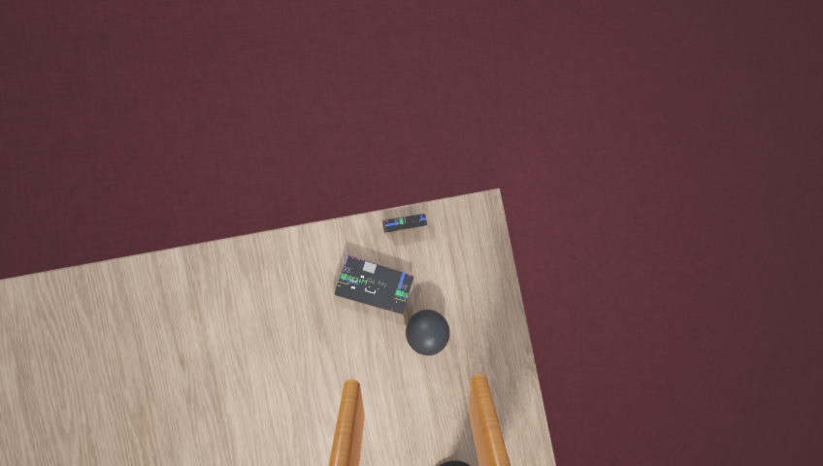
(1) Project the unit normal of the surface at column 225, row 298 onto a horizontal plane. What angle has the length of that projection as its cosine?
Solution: 90°.
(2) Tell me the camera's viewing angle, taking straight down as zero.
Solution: 15°.
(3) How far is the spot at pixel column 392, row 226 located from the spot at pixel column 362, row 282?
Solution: 80 mm.
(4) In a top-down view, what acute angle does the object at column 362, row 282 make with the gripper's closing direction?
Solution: 20°.
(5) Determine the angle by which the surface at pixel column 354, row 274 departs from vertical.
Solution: 90°.
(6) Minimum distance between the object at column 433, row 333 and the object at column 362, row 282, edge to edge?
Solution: 11 mm.
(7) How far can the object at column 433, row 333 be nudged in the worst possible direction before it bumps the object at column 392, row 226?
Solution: 107 mm.
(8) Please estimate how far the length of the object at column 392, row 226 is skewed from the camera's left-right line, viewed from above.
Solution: 10°.
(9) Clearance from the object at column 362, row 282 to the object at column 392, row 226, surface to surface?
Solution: 43 mm.
